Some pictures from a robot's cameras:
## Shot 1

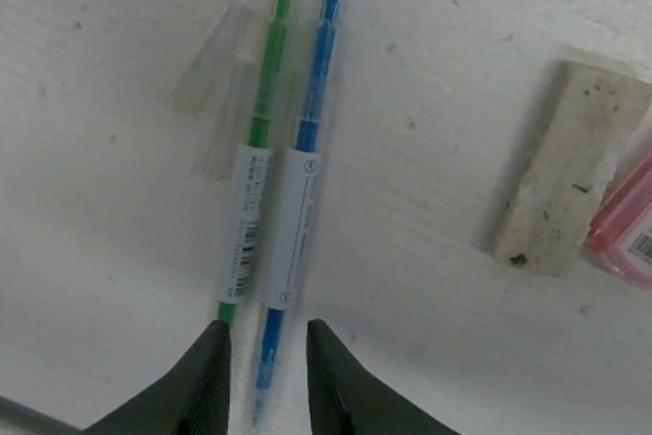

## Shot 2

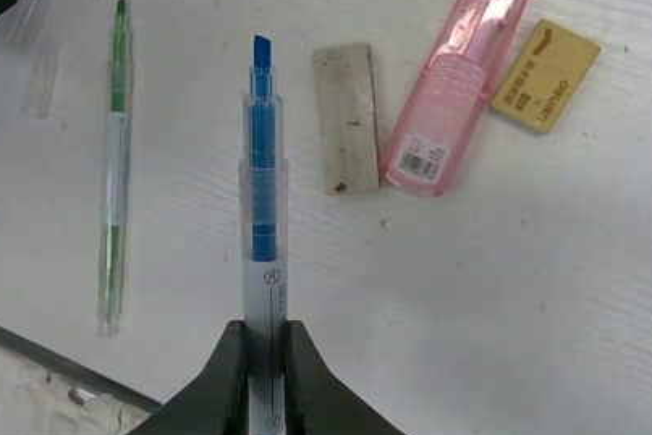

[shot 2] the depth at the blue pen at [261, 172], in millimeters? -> 126 millimeters
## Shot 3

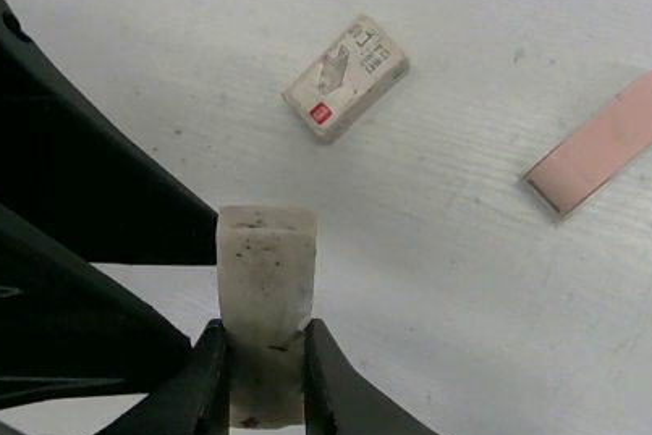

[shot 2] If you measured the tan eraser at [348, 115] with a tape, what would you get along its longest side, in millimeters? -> 54 millimeters
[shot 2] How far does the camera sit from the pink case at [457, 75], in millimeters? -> 215 millimeters
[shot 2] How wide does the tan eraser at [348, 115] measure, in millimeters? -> 21 millimeters
